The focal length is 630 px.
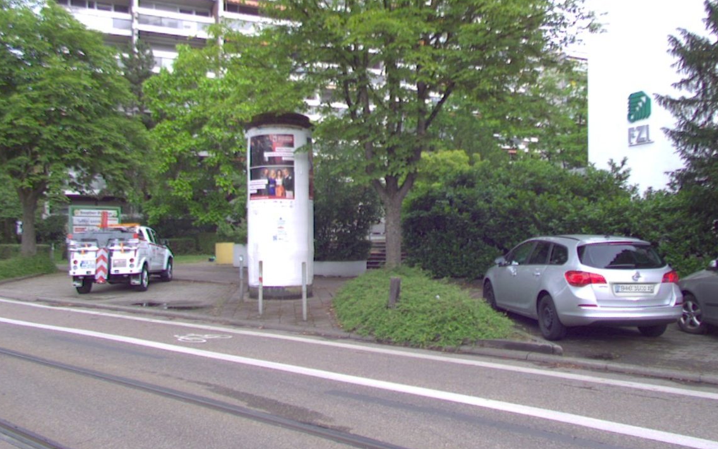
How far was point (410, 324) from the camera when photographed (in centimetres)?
940

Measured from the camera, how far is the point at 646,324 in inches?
323

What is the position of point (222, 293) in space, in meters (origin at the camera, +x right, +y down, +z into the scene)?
(-3.87, 1.90, 18.05)

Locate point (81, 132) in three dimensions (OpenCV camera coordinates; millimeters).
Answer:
(-10176, -3274, 23543)

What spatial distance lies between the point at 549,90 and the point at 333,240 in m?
10.3

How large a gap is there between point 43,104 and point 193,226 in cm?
2101

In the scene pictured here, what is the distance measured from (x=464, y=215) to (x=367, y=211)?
4152mm

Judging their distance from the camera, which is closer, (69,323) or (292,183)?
(69,323)

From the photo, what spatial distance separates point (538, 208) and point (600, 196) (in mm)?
2222

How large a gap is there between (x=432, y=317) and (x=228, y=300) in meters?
7.08

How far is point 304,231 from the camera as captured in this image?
14.6 meters

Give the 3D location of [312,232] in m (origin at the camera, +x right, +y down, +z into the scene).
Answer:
(-1.09, 0.17, 14.98)

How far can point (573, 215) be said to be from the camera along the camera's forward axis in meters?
14.7

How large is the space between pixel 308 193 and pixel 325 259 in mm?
6239

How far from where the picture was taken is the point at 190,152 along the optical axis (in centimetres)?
3497

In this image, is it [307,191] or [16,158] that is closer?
[307,191]

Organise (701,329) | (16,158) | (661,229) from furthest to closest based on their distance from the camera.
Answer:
(16,158) > (661,229) > (701,329)

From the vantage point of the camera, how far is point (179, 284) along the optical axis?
68.8 feet

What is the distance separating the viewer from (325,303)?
14084 mm

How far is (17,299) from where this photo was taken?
1755 centimetres

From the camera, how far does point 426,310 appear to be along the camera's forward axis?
9.67 meters

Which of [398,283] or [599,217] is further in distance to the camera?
[599,217]

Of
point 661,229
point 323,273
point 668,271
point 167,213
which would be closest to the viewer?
point 668,271
